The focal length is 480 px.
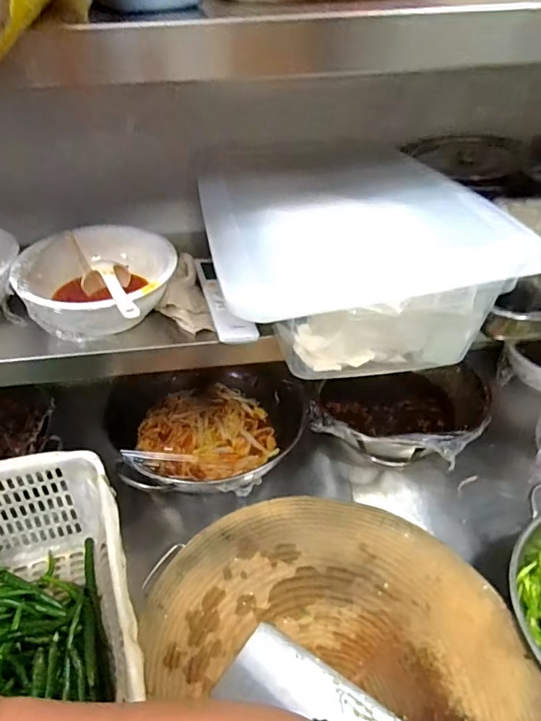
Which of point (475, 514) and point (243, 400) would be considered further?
point (243, 400)

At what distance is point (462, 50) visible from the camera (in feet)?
3.22

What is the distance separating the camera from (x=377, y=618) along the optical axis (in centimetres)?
56.5

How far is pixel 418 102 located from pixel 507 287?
0.61 metres

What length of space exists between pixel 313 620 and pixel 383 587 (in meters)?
0.10

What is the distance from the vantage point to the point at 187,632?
533 mm

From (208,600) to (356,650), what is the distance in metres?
0.19

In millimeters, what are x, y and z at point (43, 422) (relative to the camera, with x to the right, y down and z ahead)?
(-390, 109, 777)

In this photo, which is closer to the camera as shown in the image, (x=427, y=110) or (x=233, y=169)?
(x=233, y=169)

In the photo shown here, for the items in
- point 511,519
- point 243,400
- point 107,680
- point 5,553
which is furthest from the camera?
point 243,400

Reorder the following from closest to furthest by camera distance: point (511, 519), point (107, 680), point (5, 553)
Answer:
point (107, 680) < point (5, 553) < point (511, 519)

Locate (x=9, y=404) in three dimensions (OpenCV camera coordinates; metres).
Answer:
(-0.495, 0.086, 0.857)

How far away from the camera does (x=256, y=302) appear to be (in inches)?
18.43

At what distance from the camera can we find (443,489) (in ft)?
2.73

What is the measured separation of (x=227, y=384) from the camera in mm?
974

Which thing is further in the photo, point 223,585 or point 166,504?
point 166,504

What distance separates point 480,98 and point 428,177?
0.52 m

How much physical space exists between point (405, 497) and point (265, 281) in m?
0.50

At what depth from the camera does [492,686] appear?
51.1 centimetres

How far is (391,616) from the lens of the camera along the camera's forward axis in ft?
1.86

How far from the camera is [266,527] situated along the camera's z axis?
649mm

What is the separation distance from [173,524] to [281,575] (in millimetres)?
283

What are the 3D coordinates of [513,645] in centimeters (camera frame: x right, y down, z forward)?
(28.3, 33.8, 54.4)
